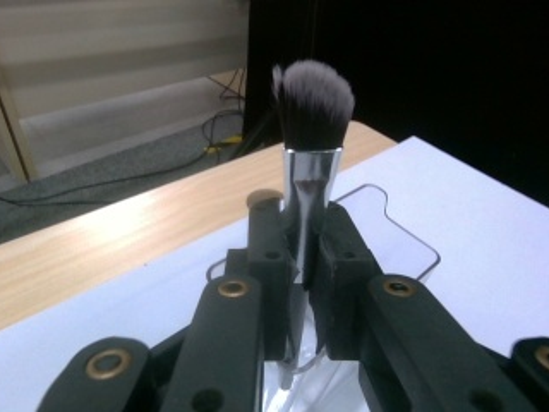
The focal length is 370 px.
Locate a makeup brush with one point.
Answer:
(313, 112)

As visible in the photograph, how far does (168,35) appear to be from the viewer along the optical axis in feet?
4.571

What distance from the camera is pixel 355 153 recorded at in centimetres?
49.3

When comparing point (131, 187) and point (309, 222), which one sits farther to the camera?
point (131, 187)

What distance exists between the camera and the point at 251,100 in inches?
54.63

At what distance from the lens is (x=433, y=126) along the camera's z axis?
103.7 cm

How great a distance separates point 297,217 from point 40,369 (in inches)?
8.54

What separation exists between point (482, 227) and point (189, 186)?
308mm

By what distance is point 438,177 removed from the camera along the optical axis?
17.66 inches

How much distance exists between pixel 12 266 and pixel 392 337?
0.326 meters

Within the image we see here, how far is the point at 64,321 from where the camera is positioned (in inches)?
9.46

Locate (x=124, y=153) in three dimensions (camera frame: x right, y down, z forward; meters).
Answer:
(-0.634, -0.221, 1.542)

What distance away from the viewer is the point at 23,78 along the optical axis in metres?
1.115

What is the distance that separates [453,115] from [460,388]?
106.1 cm

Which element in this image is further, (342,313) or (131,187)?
(131,187)

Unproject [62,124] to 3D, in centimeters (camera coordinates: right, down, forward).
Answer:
(-85.9, -33.0, 146.6)

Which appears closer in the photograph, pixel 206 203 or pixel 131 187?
pixel 206 203

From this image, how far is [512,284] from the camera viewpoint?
0.332 meters
